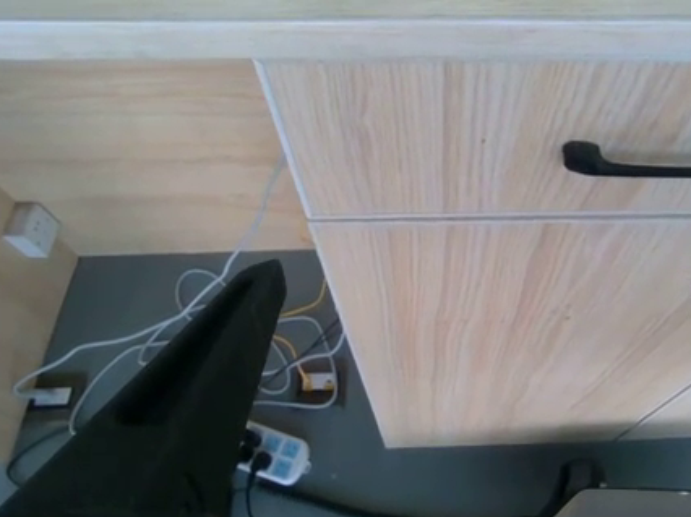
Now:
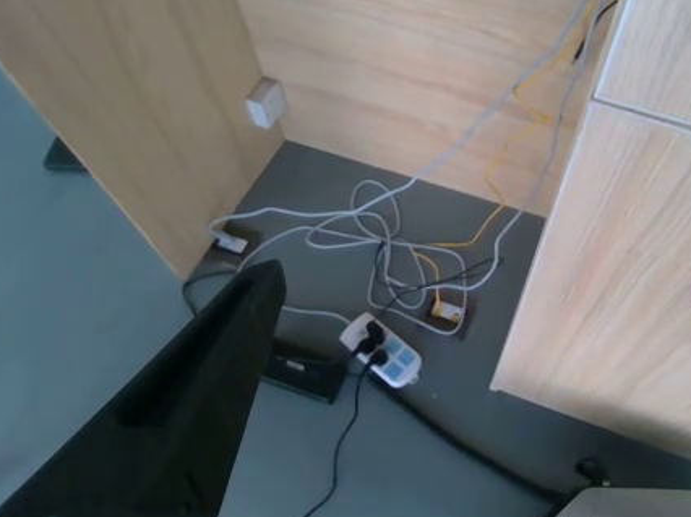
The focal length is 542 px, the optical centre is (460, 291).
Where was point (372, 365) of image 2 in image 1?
[257, 471]
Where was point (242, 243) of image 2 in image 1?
[65, 392]
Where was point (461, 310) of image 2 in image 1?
[332, 375]
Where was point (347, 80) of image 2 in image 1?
[114, 180]
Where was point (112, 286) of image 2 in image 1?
out of view
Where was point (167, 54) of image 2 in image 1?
out of view
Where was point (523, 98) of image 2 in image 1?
hidden
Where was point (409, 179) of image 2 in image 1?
[231, 254]
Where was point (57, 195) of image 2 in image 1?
out of view
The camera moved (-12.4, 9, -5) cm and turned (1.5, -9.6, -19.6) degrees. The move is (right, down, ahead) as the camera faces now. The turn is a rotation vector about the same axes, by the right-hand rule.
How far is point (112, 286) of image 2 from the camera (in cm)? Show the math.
Same point in image 1: out of view, so can't triangulate
Depth by eye ~ 111.9 cm
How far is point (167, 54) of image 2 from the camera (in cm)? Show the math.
Same point in image 1: out of view, so can't triangulate
Depth by eye ~ 91.7 cm
